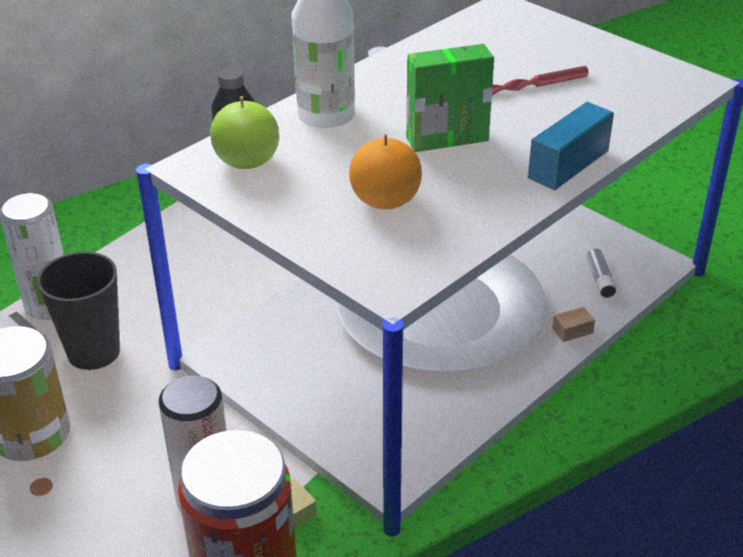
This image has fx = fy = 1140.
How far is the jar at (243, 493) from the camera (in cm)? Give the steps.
Real size ≈ 8.6 cm
Edges: (178, 493), (291, 493)
Apparent size = 291 − 178 = 113 px
Distance from the camera = focal length × real size ÷ apparent size = 1140 × 8.6 ÷ 113 = 86.8 cm
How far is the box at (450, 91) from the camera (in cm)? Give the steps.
Real size ≈ 9.0 cm
Edges: (450, 48), (450, 146)
Apparent size = 146 − 48 = 98 px
Distance from the camera = focal length × real size ÷ apparent size = 1140 × 9.0 ÷ 98 = 104.7 cm
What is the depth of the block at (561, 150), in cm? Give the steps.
Real size ≈ 9.6 cm
Edges: (527, 176), (613, 113)
Apparent size = √((613 − 527)² + (176 − 113)²) = 107 px
Distance from the camera = focal length × real size ÷ apparent size = 1140 × 9.6 ÷ 107 = 102.3 cm
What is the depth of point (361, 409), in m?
1.108
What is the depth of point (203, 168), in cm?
102.5
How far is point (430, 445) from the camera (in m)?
1.071
